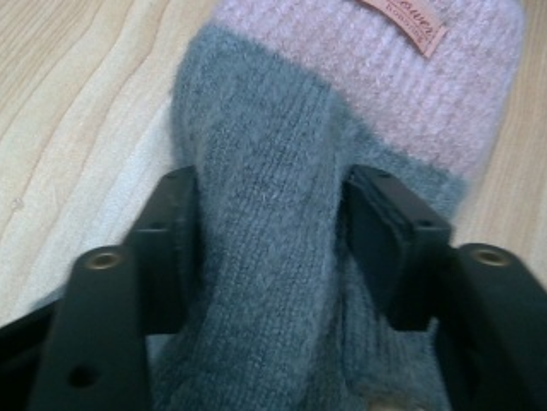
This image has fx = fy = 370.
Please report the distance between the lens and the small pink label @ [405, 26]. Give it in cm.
Roughly 11 cm.
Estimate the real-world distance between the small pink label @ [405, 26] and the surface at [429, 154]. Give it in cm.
It comes to 4 cm.
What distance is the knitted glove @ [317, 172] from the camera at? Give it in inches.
It's about 4 in away.
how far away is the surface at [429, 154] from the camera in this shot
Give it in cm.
It's 11 cm away.
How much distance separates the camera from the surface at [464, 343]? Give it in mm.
Its depth is about 63 mm.
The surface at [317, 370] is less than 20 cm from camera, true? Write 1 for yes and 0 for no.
1
